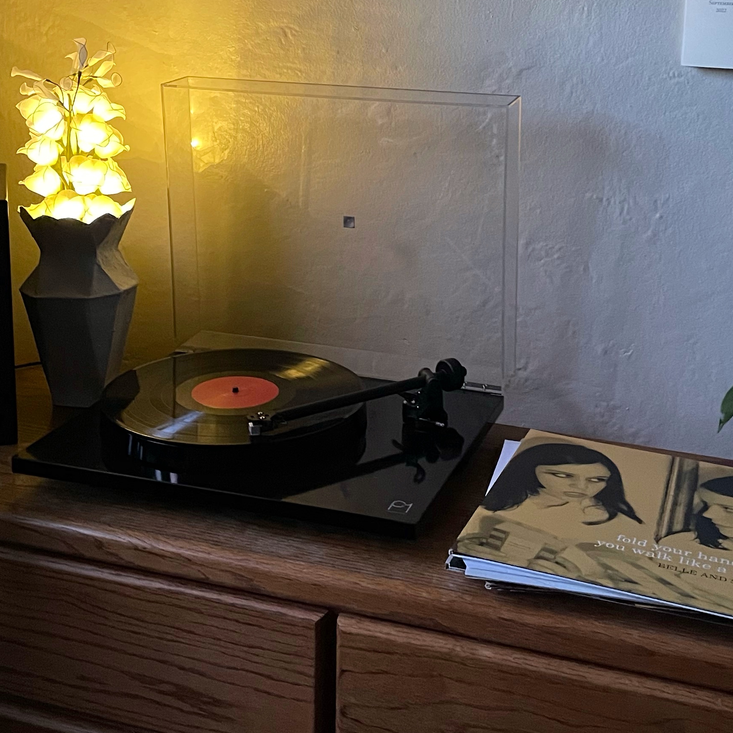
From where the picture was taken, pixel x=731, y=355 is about 1.92 m away.
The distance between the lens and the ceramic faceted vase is 1.92 m.
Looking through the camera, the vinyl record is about 1.85 m away.
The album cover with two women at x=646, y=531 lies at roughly 1.64 m from the camera.
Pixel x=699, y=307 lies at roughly 1.92 m from the camera.
